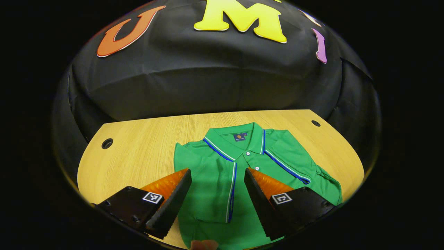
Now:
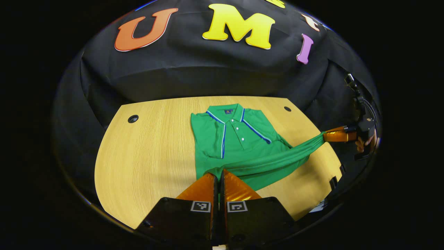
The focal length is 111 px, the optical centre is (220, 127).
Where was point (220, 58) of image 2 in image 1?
[222, 54]
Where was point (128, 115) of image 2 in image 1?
[103, 138]
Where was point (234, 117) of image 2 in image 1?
[250, 148]
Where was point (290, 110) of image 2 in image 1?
[319, 125]
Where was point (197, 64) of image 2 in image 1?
[188, 65]
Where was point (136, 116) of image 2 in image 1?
[111, 141]
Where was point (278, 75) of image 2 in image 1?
[299, 79]
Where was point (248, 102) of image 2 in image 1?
[268, 119]
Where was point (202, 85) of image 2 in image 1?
[199, 96]
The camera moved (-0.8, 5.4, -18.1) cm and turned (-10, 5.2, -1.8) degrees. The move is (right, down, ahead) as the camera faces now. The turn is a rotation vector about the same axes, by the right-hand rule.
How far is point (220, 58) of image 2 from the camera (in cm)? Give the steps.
Match in image 1: (222, 54)
Lens distortion: too large to triangulate
Estimated depth ≈ 40.1 cm
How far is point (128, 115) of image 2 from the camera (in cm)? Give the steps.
Match in image 1: (103, 138)
Lens distortion: too large to triangulate
Estimated depth ≈ 38.2 cm
